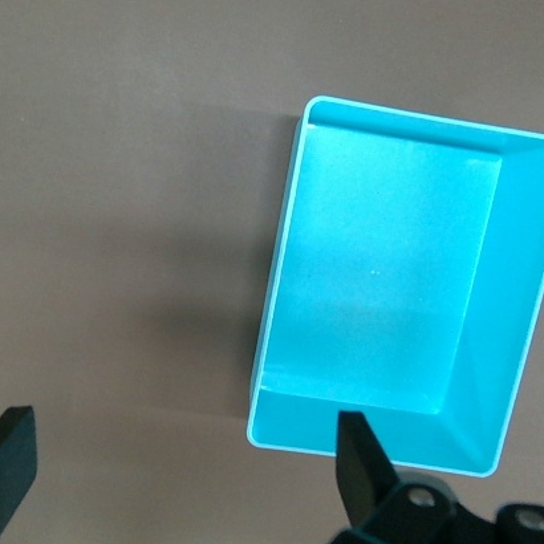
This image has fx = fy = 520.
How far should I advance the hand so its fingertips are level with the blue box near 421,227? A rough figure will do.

roughly 0.38 meters

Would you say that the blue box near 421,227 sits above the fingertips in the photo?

yes

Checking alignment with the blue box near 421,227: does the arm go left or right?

right

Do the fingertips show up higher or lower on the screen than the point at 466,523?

higher

